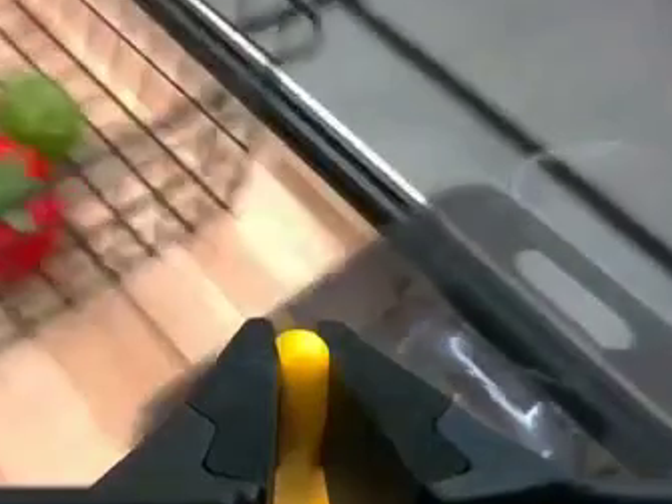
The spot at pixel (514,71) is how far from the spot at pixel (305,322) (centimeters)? 175.7 centimeters
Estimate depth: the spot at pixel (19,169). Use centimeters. 27.8 centimeters
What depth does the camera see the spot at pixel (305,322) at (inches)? 10.5 inches
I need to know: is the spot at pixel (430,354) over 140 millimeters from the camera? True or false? true
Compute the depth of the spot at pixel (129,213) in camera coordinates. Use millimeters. 349 millimeters
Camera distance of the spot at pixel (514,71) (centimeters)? 186.8 centimeters
